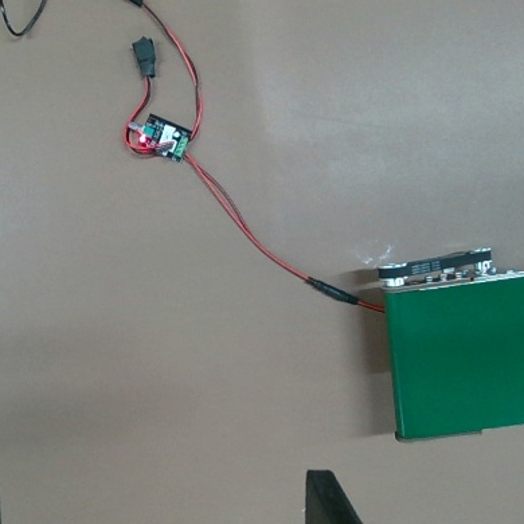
fingertip distance (the small circuit board at (x=161, y=140)) (cm):
43.8
